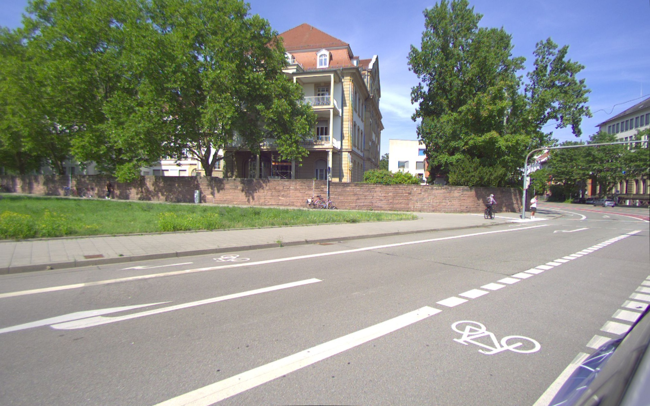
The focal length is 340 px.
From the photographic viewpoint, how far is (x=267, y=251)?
909 cm

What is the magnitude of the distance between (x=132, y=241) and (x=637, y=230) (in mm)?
22019

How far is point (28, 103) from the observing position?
2876 centimetres

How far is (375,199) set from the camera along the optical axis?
2769 cm

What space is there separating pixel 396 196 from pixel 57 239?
23.1 meters

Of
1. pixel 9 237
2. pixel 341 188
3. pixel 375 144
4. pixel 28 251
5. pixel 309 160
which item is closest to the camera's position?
pixel 28 251

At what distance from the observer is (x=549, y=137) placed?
2978 centimetres

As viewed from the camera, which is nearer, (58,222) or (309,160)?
(58,222)

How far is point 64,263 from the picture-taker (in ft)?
22.3

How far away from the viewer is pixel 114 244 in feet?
28.4

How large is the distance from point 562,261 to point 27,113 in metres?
38.8

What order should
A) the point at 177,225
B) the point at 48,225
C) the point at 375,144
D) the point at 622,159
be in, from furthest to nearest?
the point at 622,159
the point at 375,144
the point at 177,225
the point at 48,225

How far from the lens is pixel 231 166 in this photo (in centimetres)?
4367

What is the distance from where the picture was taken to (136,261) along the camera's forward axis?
741cm

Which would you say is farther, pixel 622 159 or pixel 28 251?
pixel 622 159

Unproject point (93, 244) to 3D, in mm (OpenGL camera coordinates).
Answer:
(-5752, -1103, -8507)

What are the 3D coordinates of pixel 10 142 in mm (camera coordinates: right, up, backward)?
(-30146, 5319, -32667)

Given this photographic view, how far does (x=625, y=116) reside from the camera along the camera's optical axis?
75713mm

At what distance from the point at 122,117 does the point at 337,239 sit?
2363 cm

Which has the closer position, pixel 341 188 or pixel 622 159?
pixel 341 188

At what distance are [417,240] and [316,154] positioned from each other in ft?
97.2

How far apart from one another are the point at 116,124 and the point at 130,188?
7.60m

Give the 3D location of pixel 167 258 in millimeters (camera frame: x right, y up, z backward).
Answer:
(-3546, -1333, -7762)
